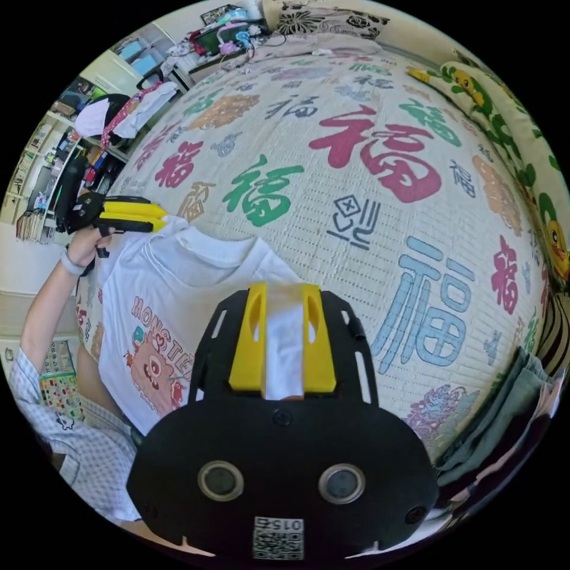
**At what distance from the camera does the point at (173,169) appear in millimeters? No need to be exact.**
around 223 mm

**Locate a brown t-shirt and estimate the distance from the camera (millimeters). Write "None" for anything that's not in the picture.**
None

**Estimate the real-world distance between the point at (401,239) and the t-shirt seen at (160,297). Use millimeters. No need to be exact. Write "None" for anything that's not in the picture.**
around 311 mm

